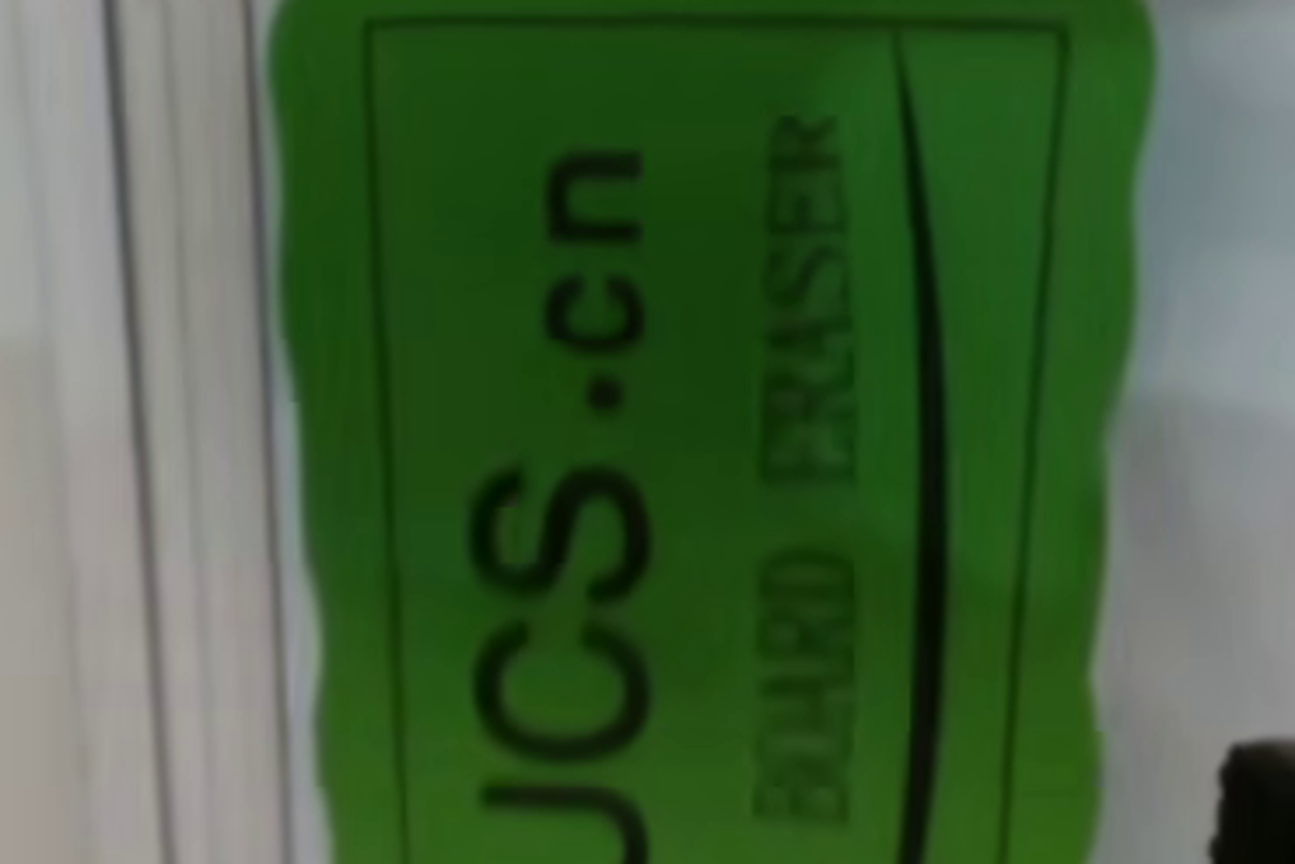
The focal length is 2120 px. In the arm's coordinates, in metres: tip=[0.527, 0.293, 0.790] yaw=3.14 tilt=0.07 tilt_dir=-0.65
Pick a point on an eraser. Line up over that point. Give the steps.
Eraser: at (715, 491)
Where the gripper would land: (607, 517)
Error right in the image ≈ 0.008 m
Error up in the image ≈ 0.003 m
Image right, in the arm's axes = (cos(yaw), sin(yaw)) = (cos(3.14), sin(3.14)) = (-1.000, 0.002)
Image up, in the arm's axes = (-sin(yaw), cos(yaw)) = (-0.002, -1.000)
Move = error right * image right + error up * image up = 0.008 * (-1.000, 0.002) + 0.003 * (-0.002, -1.000) = (-0.008, -0.003) m
Goal = tip + move = (0.527, 0.293) + (-0.008, -0.003) = (0.519, 0.290) m
Length of the move = sqrt((-0.008)^2 + (-0.003)^2) = 0.009 m
Lined up already (within 0.02 m)? 0.009 < 0.02, so yes
